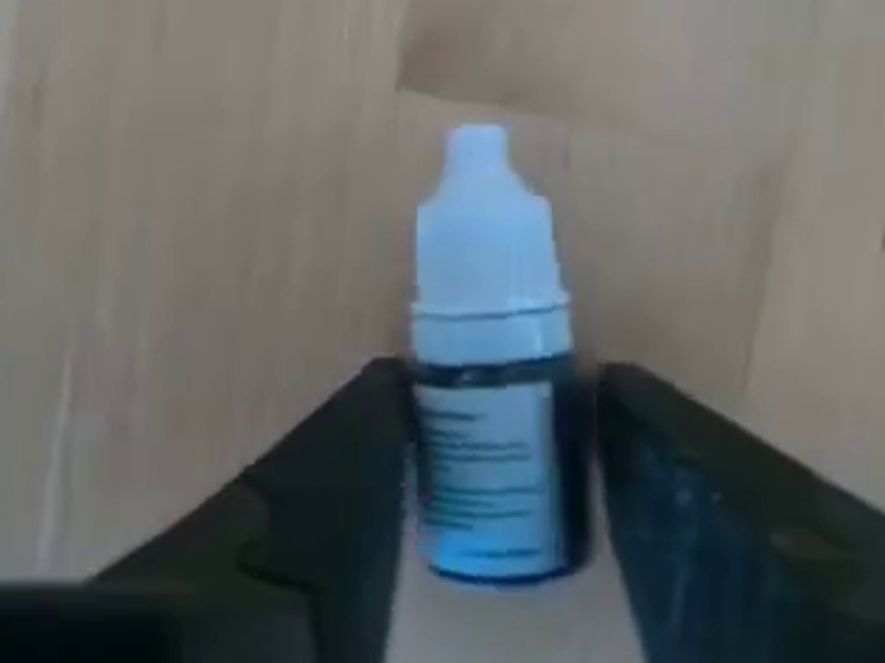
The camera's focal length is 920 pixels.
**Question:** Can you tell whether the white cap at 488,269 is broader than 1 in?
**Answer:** No

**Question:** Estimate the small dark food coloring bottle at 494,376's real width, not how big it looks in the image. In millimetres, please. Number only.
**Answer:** 16

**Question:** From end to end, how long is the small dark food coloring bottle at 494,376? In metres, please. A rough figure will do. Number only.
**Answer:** 0.05

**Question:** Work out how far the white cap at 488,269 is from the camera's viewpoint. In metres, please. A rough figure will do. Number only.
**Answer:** 0.09

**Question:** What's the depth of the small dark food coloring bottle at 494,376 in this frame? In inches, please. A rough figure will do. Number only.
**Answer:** 4

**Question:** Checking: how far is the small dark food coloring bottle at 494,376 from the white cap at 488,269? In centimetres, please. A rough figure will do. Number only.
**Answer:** 1

